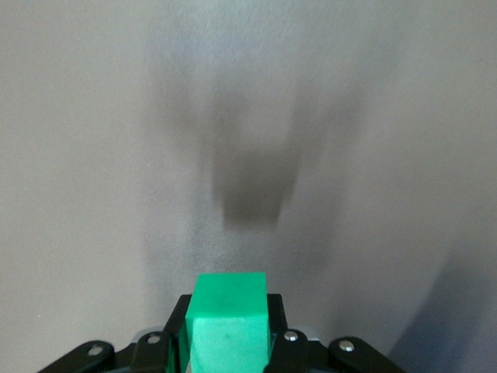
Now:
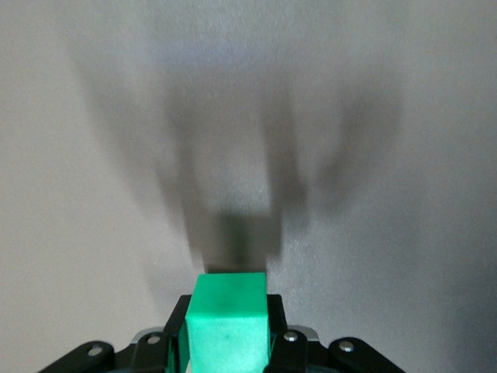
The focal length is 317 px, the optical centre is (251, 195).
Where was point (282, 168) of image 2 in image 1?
hidden
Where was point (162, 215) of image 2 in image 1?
hidden
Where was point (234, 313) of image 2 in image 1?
moved
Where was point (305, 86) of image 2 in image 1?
hidden
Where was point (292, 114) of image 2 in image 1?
hidden
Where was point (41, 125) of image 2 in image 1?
[83, 313]
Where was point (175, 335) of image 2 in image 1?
on the gripper
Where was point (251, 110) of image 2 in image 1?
hidden
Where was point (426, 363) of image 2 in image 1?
out of view
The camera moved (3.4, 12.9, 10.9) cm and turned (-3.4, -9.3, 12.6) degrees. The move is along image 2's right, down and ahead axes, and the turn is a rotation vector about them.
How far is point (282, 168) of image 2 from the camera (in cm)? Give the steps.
Match in image 1: hidden, so can't triangulate
Estimated depth ≈ 15.2 cm
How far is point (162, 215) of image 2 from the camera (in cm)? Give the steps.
Match in image 1: hidden, so can't triangulate
Estimated depth ≈ 16.4 cm
